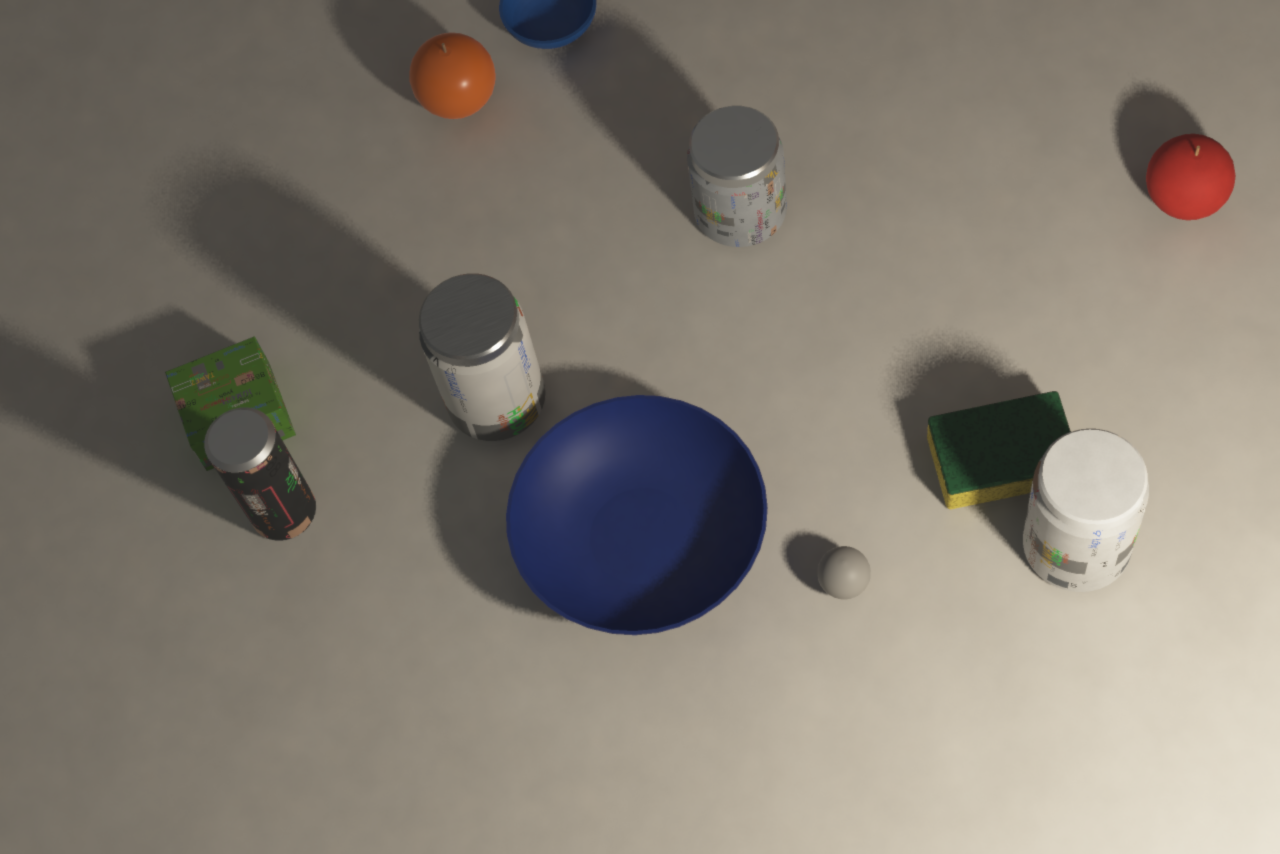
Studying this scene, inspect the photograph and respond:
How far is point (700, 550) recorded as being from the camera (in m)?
1.535

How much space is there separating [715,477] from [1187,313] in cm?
39.9

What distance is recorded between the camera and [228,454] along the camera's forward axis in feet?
4.805

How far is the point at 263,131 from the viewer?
1.761m

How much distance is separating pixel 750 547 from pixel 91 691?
0.516m

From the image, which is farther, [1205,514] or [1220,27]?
[1220,27]

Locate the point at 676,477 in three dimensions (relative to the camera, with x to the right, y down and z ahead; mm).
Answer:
(28, 39, 1564)

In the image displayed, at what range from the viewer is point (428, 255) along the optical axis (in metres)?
1.685

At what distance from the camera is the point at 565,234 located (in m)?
1.682

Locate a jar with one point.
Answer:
(1085, 510)

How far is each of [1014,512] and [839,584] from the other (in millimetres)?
155

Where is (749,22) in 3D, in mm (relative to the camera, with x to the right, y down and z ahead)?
(96, -355, 1763)

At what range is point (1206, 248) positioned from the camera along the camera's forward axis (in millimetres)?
1616

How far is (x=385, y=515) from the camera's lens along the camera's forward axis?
1.580 meters

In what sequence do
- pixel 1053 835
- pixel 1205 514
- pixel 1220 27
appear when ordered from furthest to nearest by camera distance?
pixel 1220 27
pixel 1205 514
pixel 1053 835

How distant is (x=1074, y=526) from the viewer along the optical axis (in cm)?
139.8

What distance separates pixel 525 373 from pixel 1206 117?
615mm

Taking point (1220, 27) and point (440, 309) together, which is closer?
point (440, 309)
